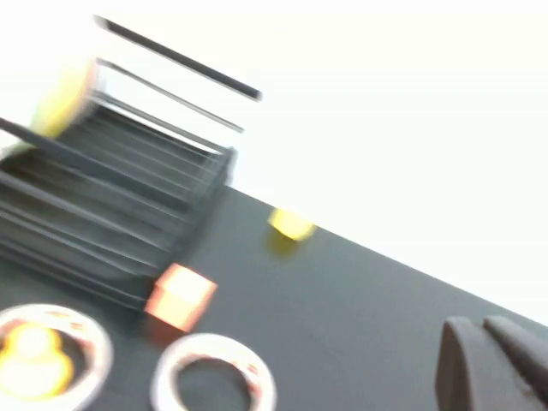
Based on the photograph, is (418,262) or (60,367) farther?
(418,262)

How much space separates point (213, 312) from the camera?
50.0 cm

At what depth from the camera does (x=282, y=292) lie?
22.01 inches

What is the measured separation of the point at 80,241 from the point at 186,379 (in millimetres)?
173

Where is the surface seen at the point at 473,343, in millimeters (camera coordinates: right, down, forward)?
(38, 24, 100)

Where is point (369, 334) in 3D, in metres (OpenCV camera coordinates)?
(0.104, 0.127, 0.560)

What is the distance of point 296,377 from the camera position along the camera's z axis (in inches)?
18.63

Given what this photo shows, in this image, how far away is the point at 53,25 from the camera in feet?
1.67

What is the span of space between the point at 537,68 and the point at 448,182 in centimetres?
16.4

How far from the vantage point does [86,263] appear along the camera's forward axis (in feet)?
1.54

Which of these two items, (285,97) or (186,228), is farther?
(285,97)

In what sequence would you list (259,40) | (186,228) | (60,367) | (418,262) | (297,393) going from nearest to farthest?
(60,367) → (297,393) → (186,228) → (259,40) → (418,262)

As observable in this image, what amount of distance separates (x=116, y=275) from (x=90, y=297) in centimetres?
3.4

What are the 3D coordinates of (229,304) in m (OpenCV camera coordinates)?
(-0.043, 0.088, 0.517)

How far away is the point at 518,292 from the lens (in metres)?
0.73

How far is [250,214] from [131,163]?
6.21 inches

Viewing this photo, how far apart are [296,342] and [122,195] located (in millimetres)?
251

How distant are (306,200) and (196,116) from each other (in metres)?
0.19

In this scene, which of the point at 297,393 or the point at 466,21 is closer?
the point at 297,393

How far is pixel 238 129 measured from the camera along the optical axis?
0.68 m

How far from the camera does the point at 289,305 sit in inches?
21.55

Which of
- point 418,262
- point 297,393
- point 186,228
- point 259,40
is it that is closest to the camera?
point 297,393

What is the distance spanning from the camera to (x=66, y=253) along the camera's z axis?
0.47m
